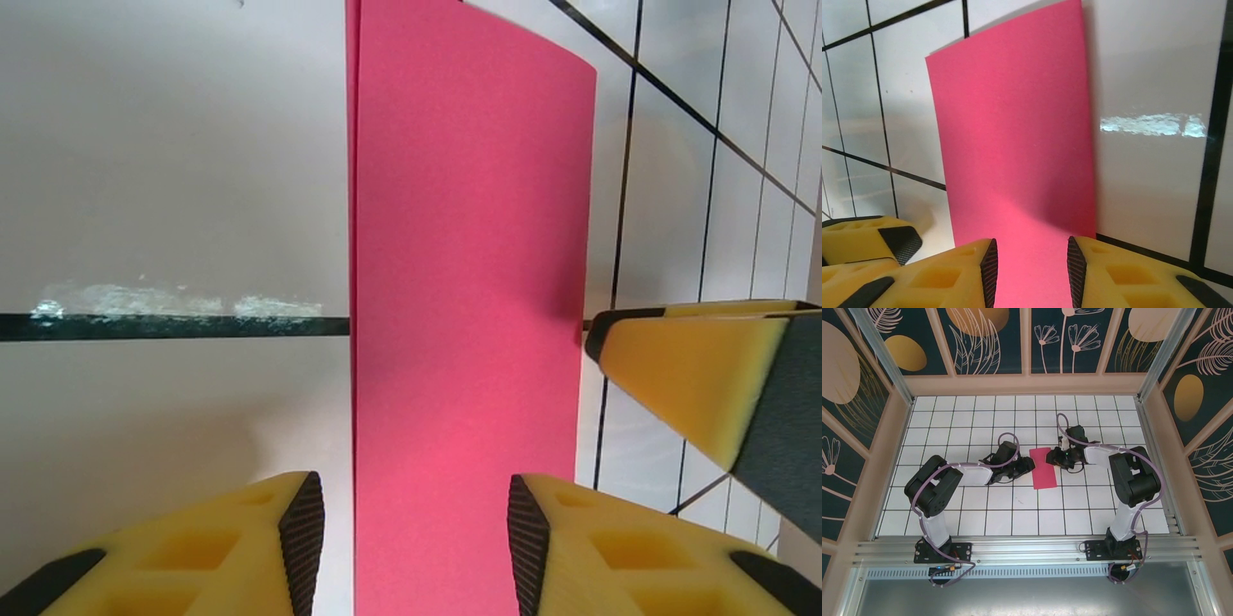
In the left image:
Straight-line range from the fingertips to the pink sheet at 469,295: 61 mm.
